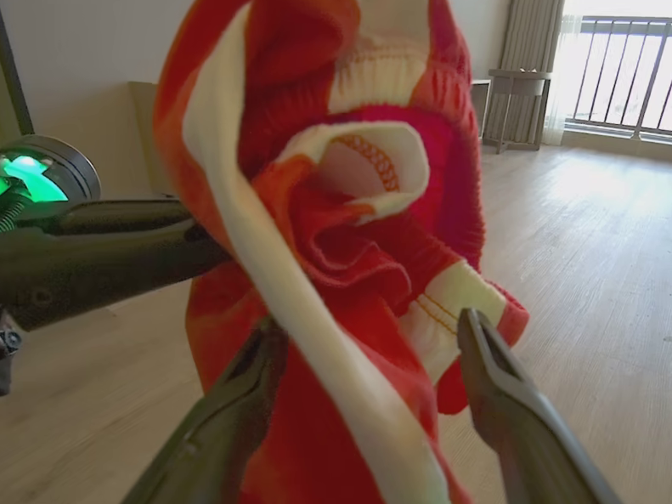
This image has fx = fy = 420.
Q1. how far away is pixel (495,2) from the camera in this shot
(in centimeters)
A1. around 299.0 centimeters

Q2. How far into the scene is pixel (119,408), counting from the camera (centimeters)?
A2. around 80.0 centimeters

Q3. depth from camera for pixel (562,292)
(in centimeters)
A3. around 116.1 centimeters

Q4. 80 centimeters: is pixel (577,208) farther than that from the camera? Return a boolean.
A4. true

